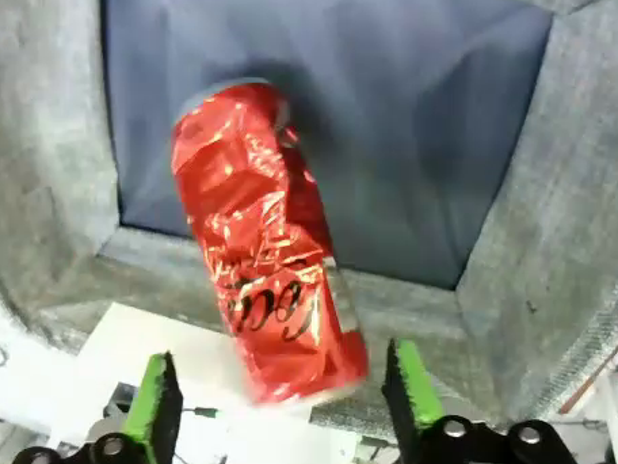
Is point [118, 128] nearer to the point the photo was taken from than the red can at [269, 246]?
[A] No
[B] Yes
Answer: [A] No
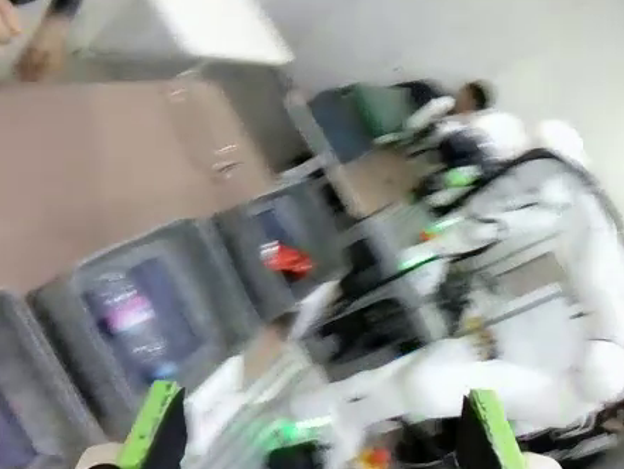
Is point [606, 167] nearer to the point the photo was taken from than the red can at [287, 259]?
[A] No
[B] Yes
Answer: [A] No
